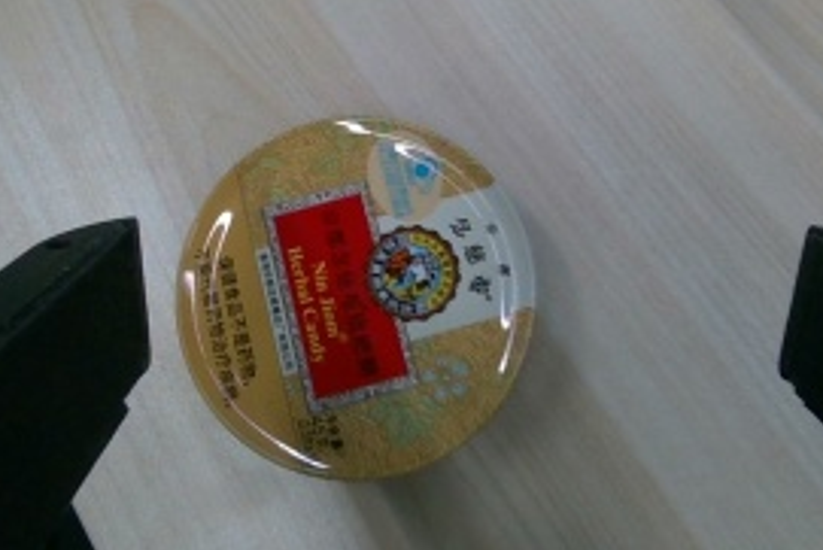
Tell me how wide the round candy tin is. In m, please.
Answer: Roughly 0.067 m.
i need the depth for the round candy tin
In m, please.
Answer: It's 0.125 m away.
